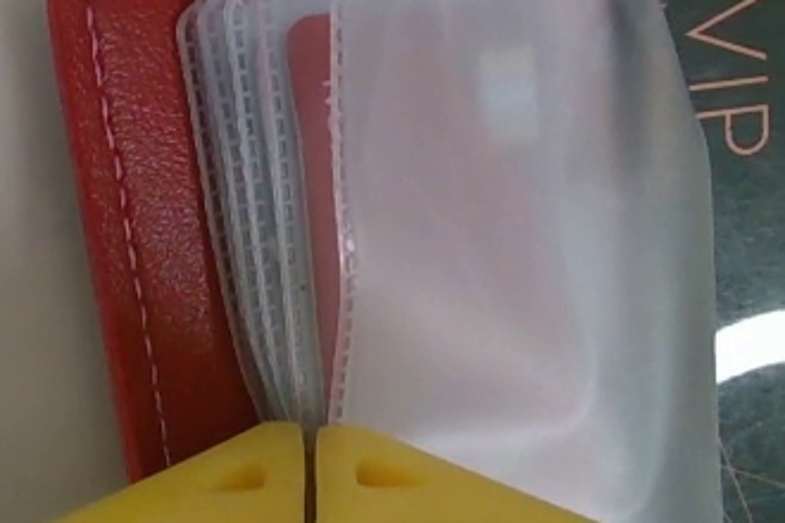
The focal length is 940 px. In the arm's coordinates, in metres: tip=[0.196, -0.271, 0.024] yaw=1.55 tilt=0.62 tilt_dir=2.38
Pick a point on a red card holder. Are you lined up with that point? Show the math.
Red card holder: at (117, 3)
Spot straight below the gripper: (265, 439)
Gap right in the image ≈ -0.017 m
Gap up in the image ≈ 0.047 m
Image right, in the arm's axes = (cos(yaw), sin(yaw)) = (cos(1.55), sin(1.55)) = (0.021, 1.000)
Image up, in the arm's axes = (-sin(yaw), cos(yaw)) = (-1.000, 0.021)
Move = gap right · image right + gap up · image up = -0.017 · (0.021, 1.000) + 0.047 · (-1.000, 0.021) = (-0.047, -0.016) m
New position = tip + move = (0.196, -0.271) + (-0.047, -0.016) = (0.149, -0.287) m
Distance to move = √((-0.047)² + (-0.016)²) = 0.050 m
Lined up (within 0.02 m)? 0.050 ≥ 0.02, so no
